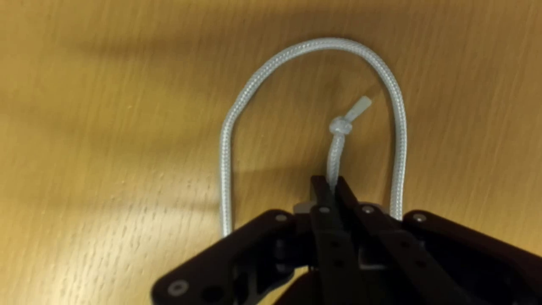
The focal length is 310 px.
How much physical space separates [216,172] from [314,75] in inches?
3.11

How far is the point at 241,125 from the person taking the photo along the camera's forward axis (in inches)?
7.02

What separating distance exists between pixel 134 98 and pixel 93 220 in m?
0.07

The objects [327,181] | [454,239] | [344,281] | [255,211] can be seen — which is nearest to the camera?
[344,281]

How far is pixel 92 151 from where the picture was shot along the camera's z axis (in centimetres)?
17.8

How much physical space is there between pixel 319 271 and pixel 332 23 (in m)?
0.14

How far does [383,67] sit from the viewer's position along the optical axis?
0.569 feet

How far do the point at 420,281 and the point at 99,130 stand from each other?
0.571 ft

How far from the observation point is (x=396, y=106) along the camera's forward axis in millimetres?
176

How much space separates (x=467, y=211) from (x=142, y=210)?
0.19 metres

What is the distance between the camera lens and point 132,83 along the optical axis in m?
0.18

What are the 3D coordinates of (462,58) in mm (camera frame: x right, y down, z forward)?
(109, -55, 178)

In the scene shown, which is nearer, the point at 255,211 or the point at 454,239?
the point at 454,239

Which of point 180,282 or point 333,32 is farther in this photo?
point 333,32

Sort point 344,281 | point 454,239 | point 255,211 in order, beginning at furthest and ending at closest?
1. point 255,211
2. point 454,239
3. point 344,281

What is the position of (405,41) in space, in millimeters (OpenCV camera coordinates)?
(76, -64, 177)

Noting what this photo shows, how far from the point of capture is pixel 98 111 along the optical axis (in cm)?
17.7

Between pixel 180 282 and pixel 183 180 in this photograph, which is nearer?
pixel 180 282

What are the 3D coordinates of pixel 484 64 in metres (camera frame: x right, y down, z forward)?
(0.122, -0.052, 0.179)

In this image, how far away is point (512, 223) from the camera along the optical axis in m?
0.18

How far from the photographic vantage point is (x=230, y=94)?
17.7 centimetres

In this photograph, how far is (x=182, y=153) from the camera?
7.02 inches

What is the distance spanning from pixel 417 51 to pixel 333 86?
0.05 meters
